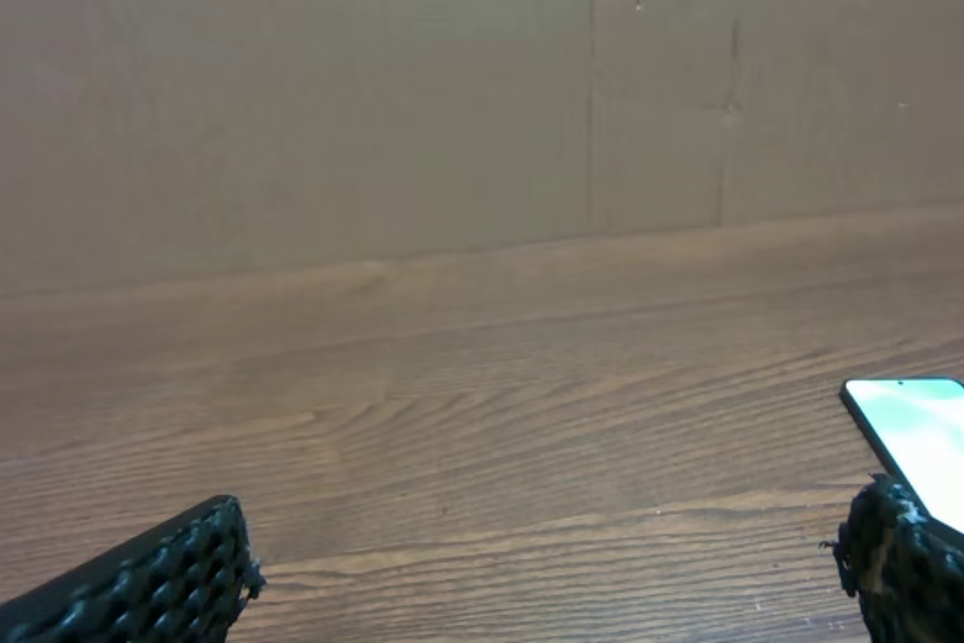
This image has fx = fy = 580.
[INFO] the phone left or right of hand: right
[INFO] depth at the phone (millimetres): 322
